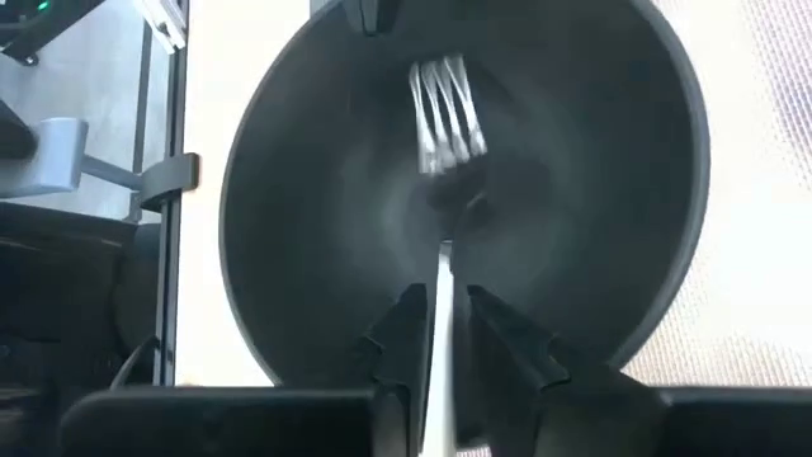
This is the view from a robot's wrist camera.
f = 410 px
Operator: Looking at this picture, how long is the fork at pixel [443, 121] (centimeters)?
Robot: I make the fork at pixel [443, 121] about 4.5 cm.
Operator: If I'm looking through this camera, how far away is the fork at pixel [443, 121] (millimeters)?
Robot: Around 174 mm.
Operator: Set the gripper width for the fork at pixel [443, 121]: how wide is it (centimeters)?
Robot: Probably around 2.5 cm.
